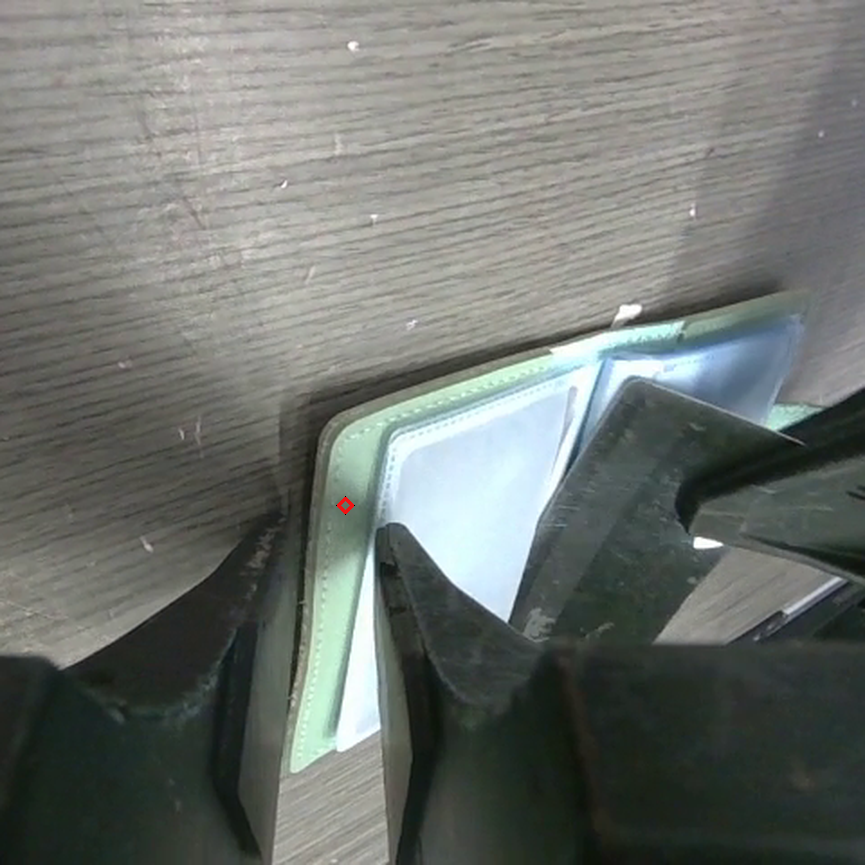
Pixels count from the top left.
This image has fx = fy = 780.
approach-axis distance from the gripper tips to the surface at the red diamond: 0.3 inches
